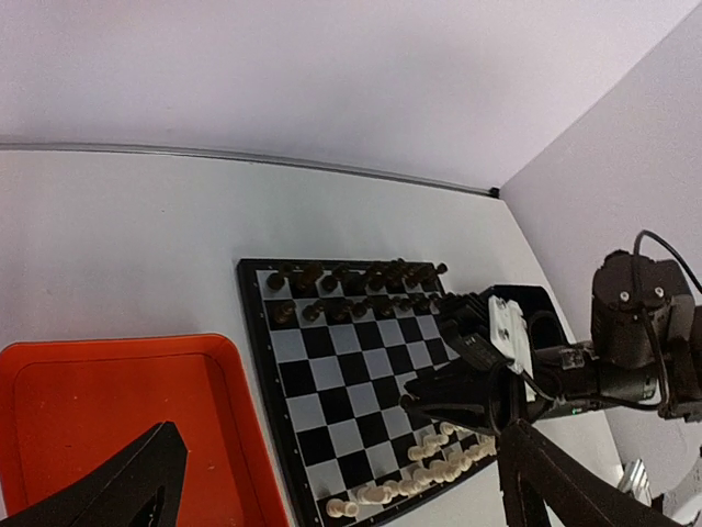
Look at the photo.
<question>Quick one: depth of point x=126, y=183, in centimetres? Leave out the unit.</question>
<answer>35.1</answer>
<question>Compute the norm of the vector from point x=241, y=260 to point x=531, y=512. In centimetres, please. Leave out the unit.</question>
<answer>33.3</answer>
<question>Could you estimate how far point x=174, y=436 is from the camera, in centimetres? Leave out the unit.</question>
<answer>9.0</answer>
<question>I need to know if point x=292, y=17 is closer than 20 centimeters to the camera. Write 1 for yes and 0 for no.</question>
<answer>0</answer>
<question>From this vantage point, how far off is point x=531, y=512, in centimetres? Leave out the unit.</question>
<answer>7.3</answer>
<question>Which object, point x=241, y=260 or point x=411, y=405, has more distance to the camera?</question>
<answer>point x=241, y=260</answer>
